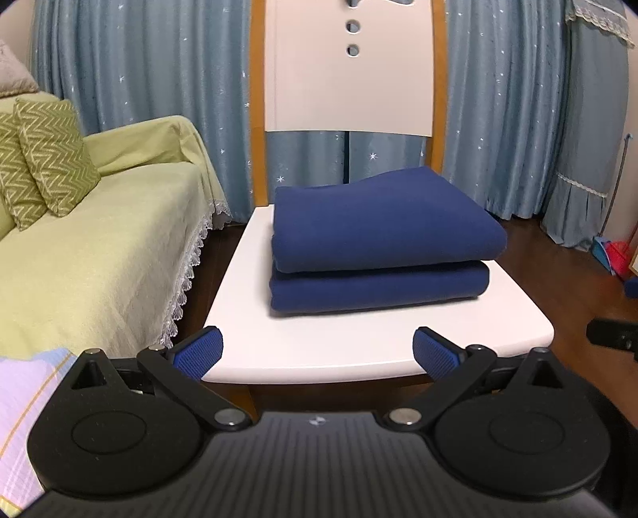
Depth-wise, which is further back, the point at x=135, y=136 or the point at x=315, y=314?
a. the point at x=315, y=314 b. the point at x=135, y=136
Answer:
b. the point at x=135, y=136
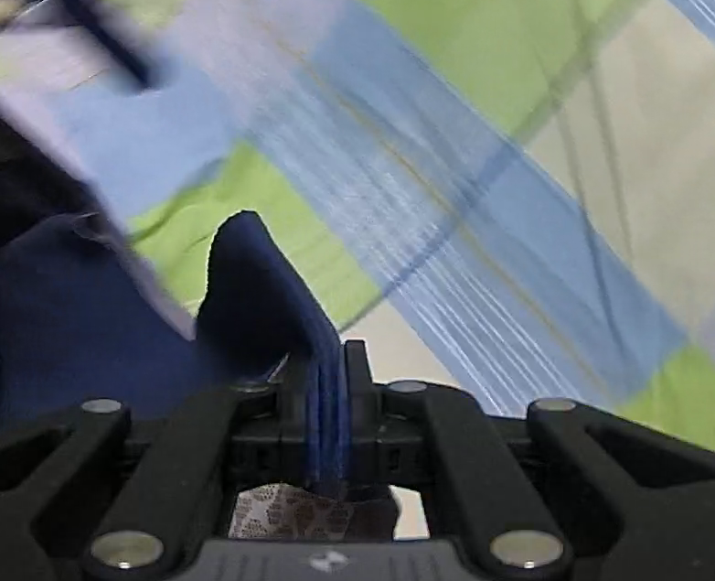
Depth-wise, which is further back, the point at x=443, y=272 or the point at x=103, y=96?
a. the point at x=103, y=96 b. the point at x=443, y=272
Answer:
a. the point at x=103, y=96
